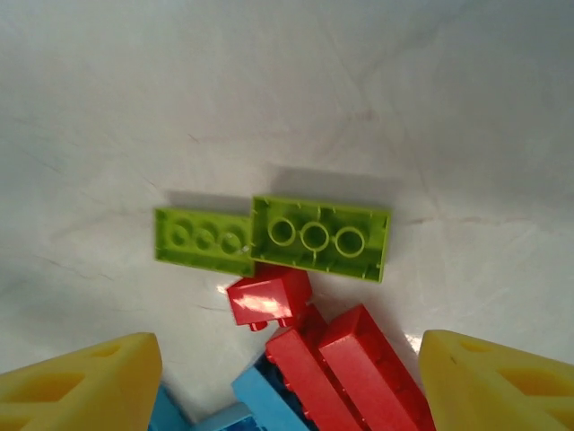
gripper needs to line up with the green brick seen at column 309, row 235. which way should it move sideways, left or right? right
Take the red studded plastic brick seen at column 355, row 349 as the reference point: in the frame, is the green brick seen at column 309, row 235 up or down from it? up
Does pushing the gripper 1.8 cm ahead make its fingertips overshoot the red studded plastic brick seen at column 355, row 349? No.
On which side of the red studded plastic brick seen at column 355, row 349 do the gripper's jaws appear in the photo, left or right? left
